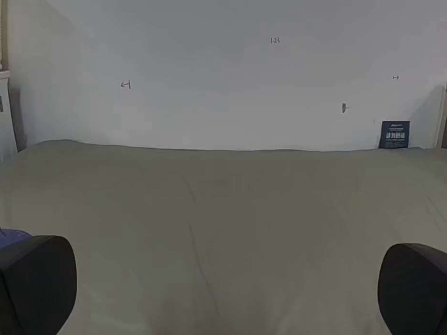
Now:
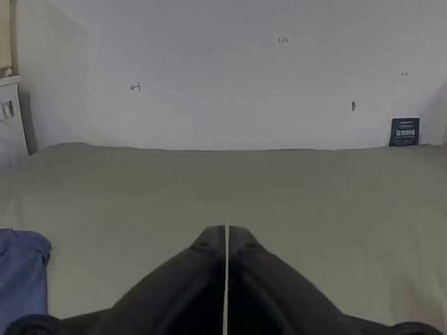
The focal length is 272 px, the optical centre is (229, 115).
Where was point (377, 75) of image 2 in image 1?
[368, 78]
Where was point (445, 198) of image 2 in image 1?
[434, 202]
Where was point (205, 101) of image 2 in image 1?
[195, 100]
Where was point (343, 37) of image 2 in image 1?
[335, 39]
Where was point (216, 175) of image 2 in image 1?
[205, 175]
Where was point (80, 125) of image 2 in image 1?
[69, 122]
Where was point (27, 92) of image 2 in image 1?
[17, 87]
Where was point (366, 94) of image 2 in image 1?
[356, 96]
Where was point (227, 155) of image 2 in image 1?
[217, 155]
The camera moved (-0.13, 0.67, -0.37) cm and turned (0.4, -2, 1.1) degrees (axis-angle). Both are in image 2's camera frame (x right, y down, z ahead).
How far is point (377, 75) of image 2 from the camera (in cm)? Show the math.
Match in image 1: (368, 78)
Lens distortion: too large to triangulate
Estimated depth ≈ 112.6 cm
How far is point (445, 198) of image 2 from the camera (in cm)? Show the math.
Match in image 1: (434, 202)
Lens distortion: too large to triangulate
Estimated depth ≈ 62.5 cm
